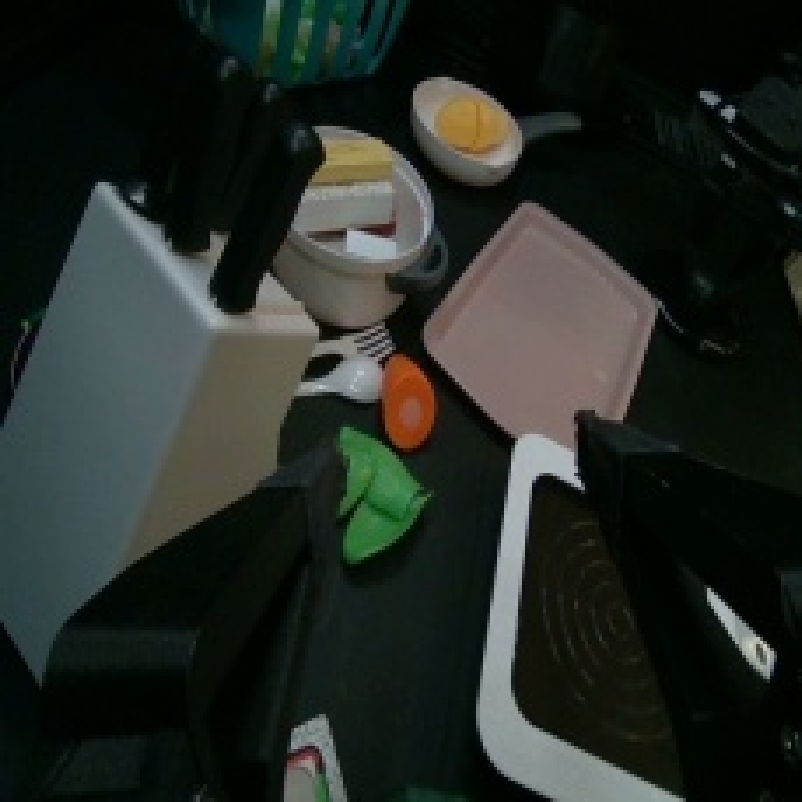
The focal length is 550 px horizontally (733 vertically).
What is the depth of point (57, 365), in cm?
22.8
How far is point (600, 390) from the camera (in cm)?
47.2
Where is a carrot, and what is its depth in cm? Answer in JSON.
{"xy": [408, 404], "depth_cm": 37.7}
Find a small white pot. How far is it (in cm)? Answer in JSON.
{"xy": [337, 288], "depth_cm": 39.7}
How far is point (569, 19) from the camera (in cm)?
62.5
